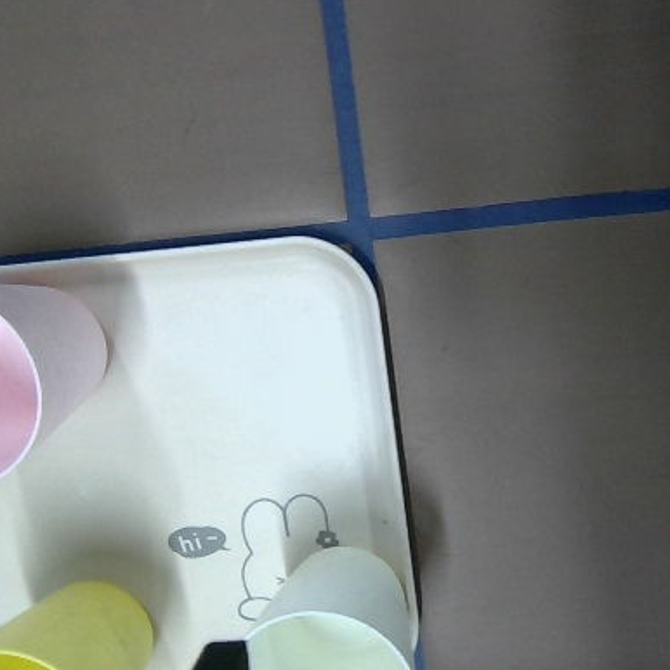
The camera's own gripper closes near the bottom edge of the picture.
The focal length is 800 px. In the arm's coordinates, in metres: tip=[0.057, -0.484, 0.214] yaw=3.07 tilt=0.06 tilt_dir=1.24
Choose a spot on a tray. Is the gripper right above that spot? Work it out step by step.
Tray: pixel (229, 452)
Where the gripper would land: (476, 411)
Error right in the image ≈ -0.117 m
Error up in the image ≈ -0.017 m
Image right, in the arm's axes = (cos(yaw), sin(yaw)) = (cos(3.07), sin(3.07)) = (-0.997, 0.072)
Image up, in the arm's axes = (-sin(yaw), cos(yaw)) = (-0.072, -0.997)
Move = error right × image right + error up × image up = -0.117 × (-0.997, 0.072) + (-0.017) × (-0.072, -0.997) = (0.118, 0.009) m
Target = tip + move = (0.057, -0.484) + (0.118, 0.009) = (0.175, -0.475) m
Distance to move = √(0.118² + 0.009²) = 0.118 m
Lined up (within 0.02 m)? 0.118 ≥ 0.02, so no
